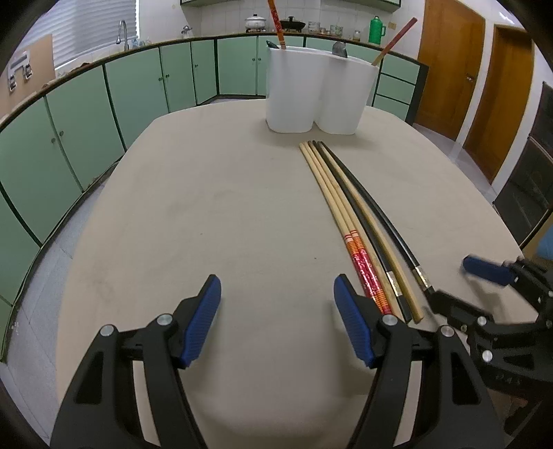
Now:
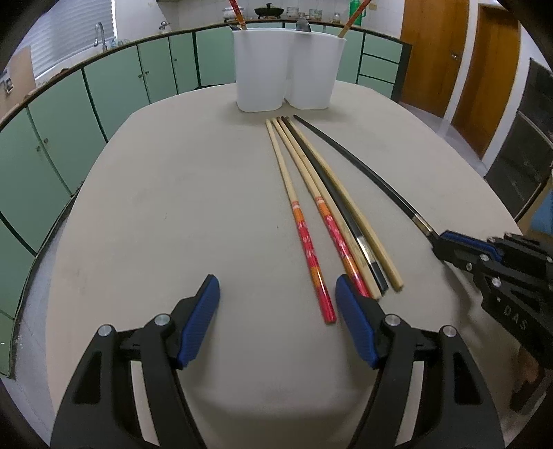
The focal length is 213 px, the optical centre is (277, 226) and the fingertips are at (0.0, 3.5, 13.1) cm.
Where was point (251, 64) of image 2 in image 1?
[288, 84]
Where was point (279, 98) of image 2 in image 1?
[310, 121]
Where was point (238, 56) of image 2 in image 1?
[274, 75]
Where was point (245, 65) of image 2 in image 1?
[281, 85]
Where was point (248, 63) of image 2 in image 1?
[285, 83]
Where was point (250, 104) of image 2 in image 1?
[281, 125]
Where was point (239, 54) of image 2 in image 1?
[275, 73]
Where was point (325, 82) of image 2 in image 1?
[355, 108]
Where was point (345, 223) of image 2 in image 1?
[377, 258]
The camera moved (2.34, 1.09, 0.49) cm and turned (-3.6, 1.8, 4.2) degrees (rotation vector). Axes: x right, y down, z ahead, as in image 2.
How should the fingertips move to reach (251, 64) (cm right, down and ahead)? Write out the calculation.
In image 1: (288, 84)
Lens distortion: too large to triangulate
Depth ≈ 20.1 cm
Right of the camera ≈ -3.1 cm
Down from the camera ≈ -19.6 cm
From the fingertips = (right, down, depth) - fingertips = (-3.1, -19.6, 20.1) - (0.0, 3.5, 13.1) = (-3.1, -23.1, 7.0) cm
Is that point where the fingertips would close? no
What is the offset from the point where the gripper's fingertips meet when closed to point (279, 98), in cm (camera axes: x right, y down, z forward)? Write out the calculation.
In image 1: (310, 121)
Lens distortion: too large to triangulate
Depth ≈ 26.0 cm
Right of the camera ≈ 0.2 cm
Down from the camera ≈ -18.0 cm
From the fingertips = (right, down, depth) - fingertips = (0.2, -18.0, 26.0) - (0.0, 3.5, 13.1) = (0.2, -21.5, 12.9) cm
Is that point where the fingertips would close? no
